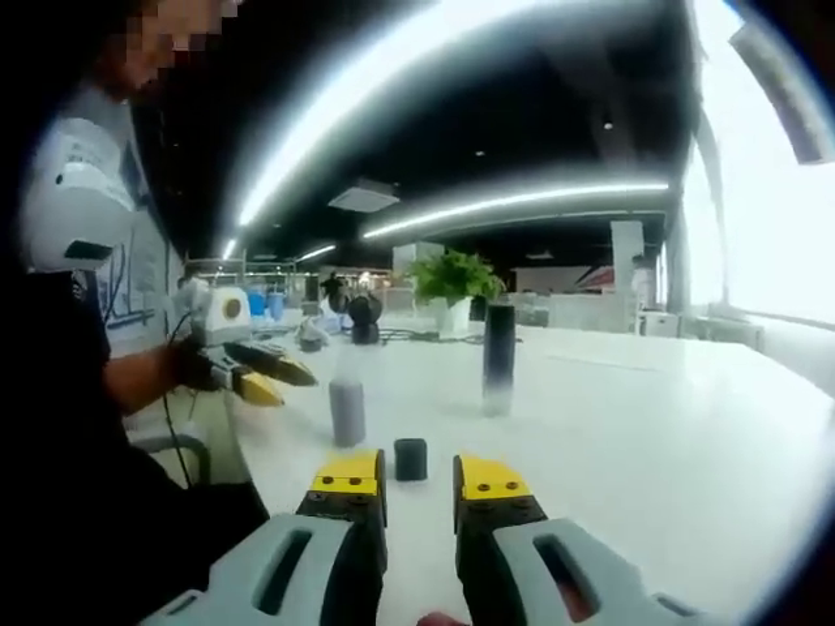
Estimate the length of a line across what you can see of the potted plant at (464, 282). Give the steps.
Real size ≈ 28.0 cm
Endpoints: (432, 303), (490, 266)
Apparent size = √((490 − 432)² + (303 − 266)²) = 69 px
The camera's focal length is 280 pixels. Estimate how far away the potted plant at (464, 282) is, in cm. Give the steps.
Depth = focal length × real size / apparent size = 280 × 28.0 / 69 = 113.6 cm
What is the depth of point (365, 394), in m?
0.36
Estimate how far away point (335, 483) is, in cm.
7.6
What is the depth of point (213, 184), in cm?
273.4
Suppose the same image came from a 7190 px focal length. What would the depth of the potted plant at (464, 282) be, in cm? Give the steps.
Depth = focal length × real size / apparent size = 7190 × 28.0 / 69 = 2917.7 cm
